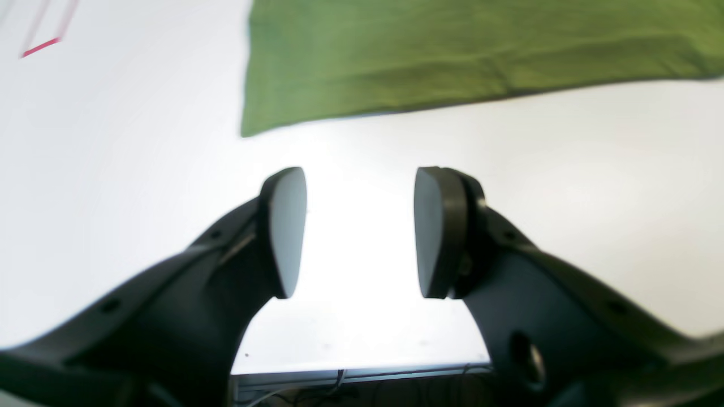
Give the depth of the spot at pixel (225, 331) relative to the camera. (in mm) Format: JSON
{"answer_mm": 74}
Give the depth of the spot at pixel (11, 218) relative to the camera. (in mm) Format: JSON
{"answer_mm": 280}
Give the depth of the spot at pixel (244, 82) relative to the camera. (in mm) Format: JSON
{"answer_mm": 279}
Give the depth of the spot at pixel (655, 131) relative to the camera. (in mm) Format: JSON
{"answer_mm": 196}
